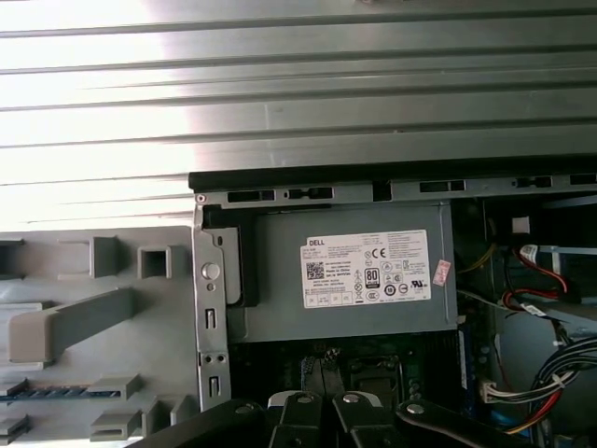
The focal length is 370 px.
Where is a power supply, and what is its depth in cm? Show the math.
Position in the image: (345, 271)
Edges: (224, 269), (453, 253)
Size in the image = sqrt((453 - 224)^2 + (269 - 253)^2) = 230 px
Physical size: about 13.7 cm
Distance = focal length * physical size / size in the image = 370 * 13.7 / 230 = 22.0 cm
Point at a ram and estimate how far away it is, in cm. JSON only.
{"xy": [56, 393], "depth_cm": 35.3}
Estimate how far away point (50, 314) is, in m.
0.237
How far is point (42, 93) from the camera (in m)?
0.381
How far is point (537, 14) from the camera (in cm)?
39.2
